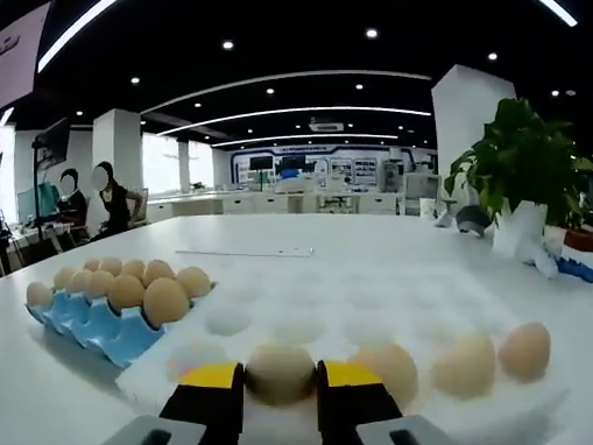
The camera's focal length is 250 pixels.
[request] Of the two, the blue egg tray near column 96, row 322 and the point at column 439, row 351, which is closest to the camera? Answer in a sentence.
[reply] Of the blue egg tray near column 96, row 322 and the point at column 439, row 351, the shallower in depth is the point at column 439, row 351.
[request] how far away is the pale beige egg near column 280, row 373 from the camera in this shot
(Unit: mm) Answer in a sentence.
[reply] Along the camera's viewing axis, the pale beige egg near column 280, row 373 is 96 millimetres out.
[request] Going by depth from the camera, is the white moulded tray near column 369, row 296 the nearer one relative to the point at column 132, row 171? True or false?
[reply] true
